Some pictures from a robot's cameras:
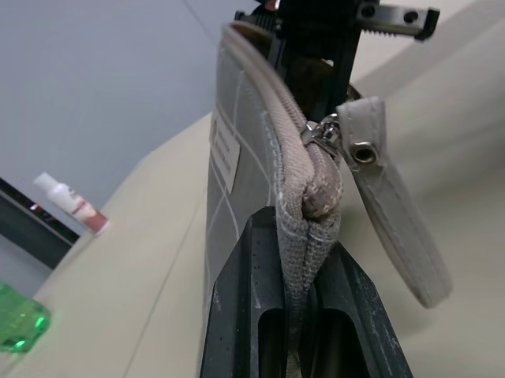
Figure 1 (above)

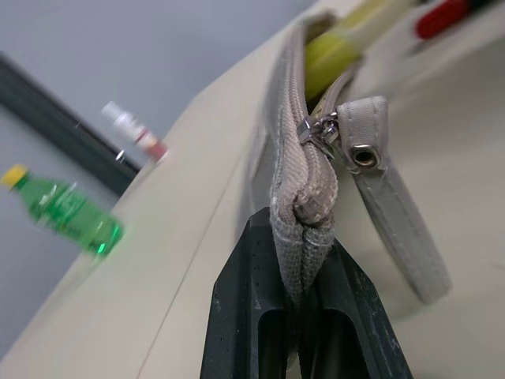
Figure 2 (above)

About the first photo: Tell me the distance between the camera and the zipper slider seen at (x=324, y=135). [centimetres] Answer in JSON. {"value_cm": 8}
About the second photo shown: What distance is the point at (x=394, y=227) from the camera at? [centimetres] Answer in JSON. {"value_cm": 8}
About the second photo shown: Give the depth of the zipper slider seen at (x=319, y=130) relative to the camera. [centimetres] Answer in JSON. {"value_cm": 8}
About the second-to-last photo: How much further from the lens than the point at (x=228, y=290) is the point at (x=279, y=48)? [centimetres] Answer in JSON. {"value_cm": 8}
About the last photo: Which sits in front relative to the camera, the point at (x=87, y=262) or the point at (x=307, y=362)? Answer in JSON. {"value": "point at (x=307, y=362)"}
